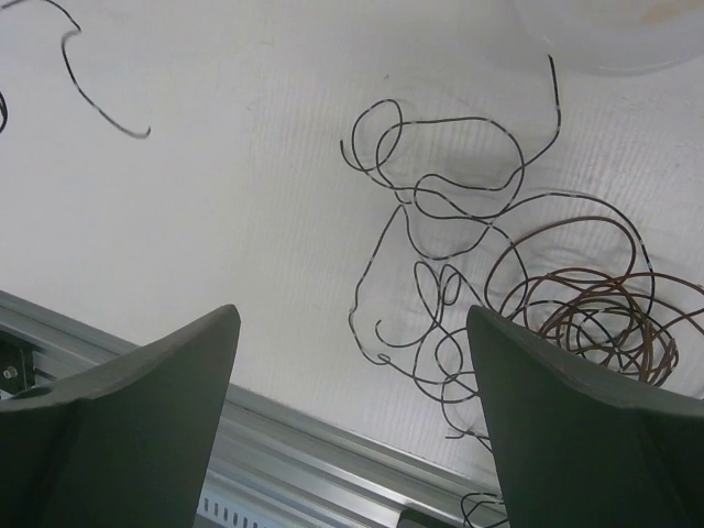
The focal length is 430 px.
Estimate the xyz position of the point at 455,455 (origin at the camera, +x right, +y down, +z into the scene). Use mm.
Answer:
(76, 137, 315)

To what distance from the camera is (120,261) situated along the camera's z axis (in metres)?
0.375

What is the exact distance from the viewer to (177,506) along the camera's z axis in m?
0.101

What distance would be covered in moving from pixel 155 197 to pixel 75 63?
0.120m

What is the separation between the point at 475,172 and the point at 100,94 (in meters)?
0.292

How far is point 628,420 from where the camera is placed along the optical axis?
0.062 meters

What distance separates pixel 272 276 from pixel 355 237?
0.249 feet

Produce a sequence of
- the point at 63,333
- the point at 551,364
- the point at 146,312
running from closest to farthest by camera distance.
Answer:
1. the point at 551,364
2. the point at 146,312
3. the point at 63,333

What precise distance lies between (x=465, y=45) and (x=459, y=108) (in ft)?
0.109

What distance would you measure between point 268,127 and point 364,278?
123 millimetres

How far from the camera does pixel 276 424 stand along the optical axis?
0.367 meters

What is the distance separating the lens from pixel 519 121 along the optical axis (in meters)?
0.240

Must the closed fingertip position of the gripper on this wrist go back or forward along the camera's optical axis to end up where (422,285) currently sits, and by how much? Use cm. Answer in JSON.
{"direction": "forward", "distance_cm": 13.7}

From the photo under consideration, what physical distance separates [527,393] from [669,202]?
0.193m

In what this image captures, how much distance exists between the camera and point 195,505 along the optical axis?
113mm

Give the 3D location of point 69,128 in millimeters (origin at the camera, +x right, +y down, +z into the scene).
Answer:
(-235, -117, 352)

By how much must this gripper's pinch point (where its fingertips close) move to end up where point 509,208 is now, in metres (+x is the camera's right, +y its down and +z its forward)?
(0.091, -0.053, 0.095)

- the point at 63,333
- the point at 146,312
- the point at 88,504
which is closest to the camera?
the point at 88,504

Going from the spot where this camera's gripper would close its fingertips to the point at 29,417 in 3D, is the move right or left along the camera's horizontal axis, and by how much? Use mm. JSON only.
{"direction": "left", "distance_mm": 41}

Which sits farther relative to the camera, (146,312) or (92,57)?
(146,312)

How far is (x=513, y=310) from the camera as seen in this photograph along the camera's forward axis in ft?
0.885

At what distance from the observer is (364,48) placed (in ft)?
0.845

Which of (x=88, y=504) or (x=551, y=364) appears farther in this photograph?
(x=551, y=364)

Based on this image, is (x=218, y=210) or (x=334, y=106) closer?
(x=334, y=106)

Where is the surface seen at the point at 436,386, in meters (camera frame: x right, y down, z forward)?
(0.059, 0.083, 0.304)

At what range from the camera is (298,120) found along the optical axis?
0.284 m

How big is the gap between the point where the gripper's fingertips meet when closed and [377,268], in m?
0.147
